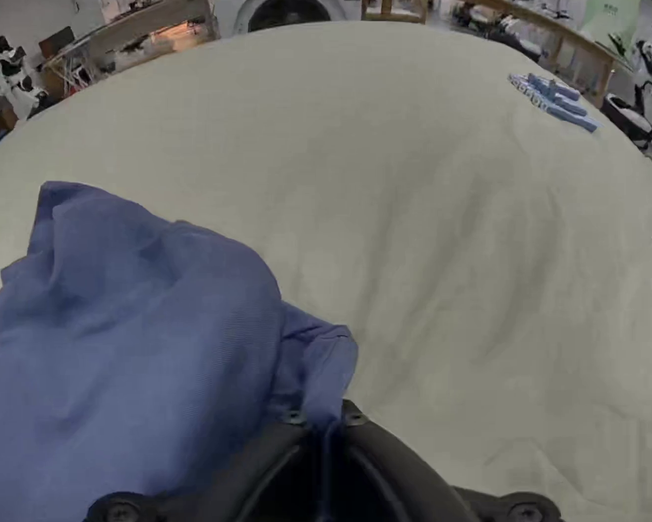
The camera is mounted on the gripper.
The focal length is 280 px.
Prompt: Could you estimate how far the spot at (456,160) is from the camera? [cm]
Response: 19.1

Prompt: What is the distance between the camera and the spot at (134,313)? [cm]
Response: 9.7

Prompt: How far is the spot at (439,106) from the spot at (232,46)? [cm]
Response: 44.8

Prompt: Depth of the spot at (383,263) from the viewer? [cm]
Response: 14.1

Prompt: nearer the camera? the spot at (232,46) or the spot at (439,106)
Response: spot at (439,106)

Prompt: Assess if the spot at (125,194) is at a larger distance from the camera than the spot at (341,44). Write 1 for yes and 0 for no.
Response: 0

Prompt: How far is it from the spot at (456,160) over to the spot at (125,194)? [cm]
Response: 26.0

